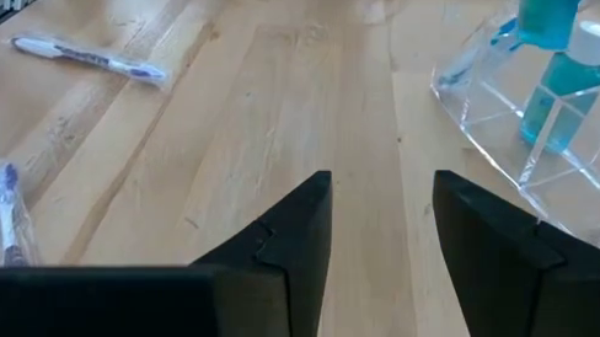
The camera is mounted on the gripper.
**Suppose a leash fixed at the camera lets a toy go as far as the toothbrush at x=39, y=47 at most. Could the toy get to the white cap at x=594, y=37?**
Yes.

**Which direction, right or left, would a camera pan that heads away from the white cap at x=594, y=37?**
Left.

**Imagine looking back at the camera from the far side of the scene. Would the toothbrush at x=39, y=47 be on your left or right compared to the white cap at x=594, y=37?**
Right.

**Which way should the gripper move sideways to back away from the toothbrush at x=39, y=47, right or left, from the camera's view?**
Right.

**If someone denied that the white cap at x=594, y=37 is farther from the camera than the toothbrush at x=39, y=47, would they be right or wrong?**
Right.

